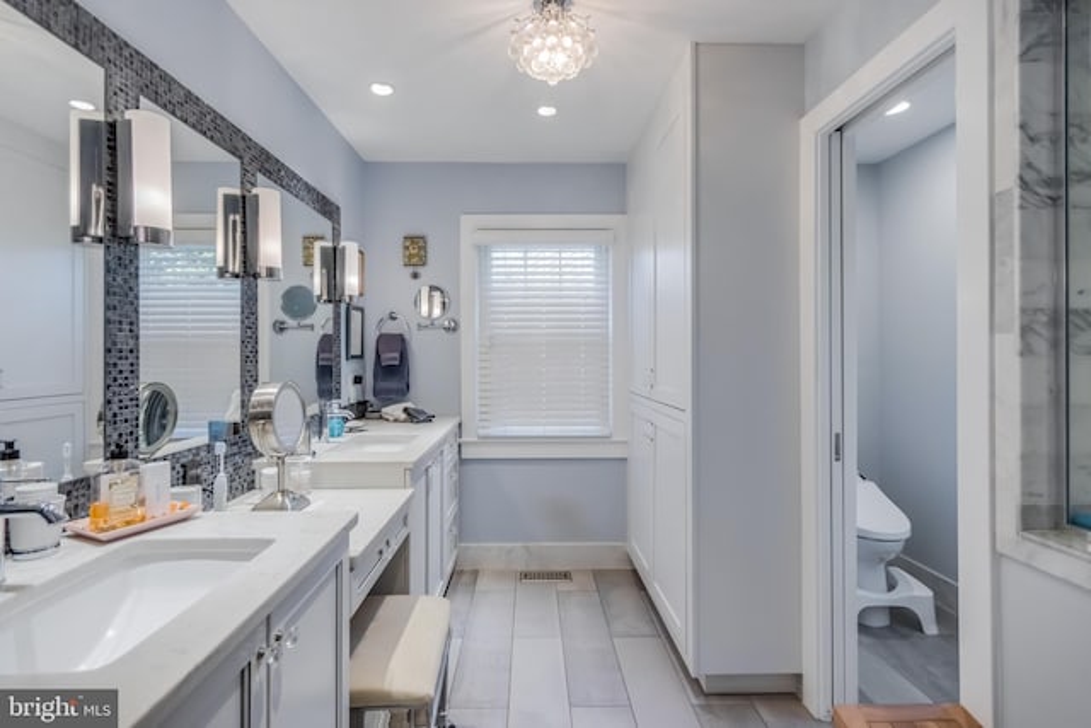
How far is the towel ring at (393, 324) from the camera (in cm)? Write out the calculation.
Edge pixels: (375, 329), (411, 329)
True size ≈ 23.0 cm
Apparent size = 411 − 375 = 36 px
Focal length ≈ 570 px
Distance from the camera = focal length × true size ÷ apparent size = 570 × 23.0 ÷ 36 = 364.2 cm
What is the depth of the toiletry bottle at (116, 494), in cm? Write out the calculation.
Edge pixels: (117, 444), (125, 526)
True size ≈ 18.0 cm
Apparent size = √((125 − 117)² + (526 − 444)²) = 82 px
Distance from the camera = focal length × true size ÷ apparent size = 570 × 18.0 ÷ 82 = 125.1 cm
